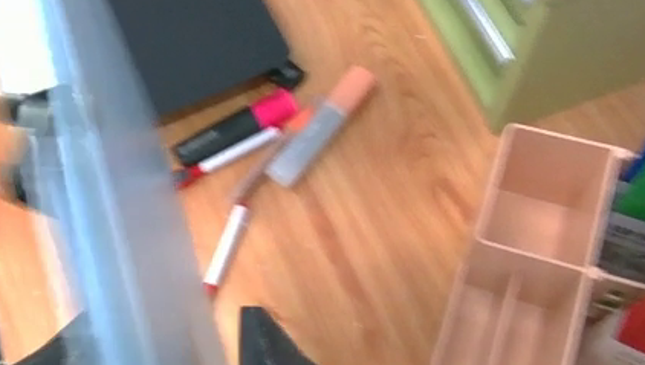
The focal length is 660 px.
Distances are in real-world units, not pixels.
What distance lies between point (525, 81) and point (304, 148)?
161 mm

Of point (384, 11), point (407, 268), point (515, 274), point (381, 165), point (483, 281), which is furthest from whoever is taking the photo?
point (384, 11)

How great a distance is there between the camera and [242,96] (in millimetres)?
557

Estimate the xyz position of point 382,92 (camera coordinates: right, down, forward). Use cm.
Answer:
(4.6, -7.3, 56.0)

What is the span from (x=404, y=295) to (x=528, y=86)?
0.552 feet

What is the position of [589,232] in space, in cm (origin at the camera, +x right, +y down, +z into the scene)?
(15.5, 3.1, 42.0)

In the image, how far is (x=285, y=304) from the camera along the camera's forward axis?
0.48m

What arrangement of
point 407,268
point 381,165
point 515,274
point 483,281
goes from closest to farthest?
point 515,274 < point 483,281 < point 407,268 < point 381,165

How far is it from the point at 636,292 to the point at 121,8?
1.507 ft

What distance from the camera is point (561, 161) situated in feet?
1.51

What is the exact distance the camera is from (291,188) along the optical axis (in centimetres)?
52.3

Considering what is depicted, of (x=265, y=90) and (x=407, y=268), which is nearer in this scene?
(x=407, y=268)

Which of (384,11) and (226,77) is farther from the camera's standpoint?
(384,11)

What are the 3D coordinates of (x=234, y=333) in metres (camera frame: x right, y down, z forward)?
(-0.065, 0.111, 0.471)

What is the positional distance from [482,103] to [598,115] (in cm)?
8.6

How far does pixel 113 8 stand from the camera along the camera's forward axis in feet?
1.93

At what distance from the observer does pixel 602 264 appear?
0.44 meters

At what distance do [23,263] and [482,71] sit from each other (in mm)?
392

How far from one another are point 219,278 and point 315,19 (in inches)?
9.84

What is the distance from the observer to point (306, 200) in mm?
518

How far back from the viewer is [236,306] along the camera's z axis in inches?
18.96

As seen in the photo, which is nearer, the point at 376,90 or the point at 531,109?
the point at 531,109

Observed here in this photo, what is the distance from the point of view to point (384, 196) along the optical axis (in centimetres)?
51.9
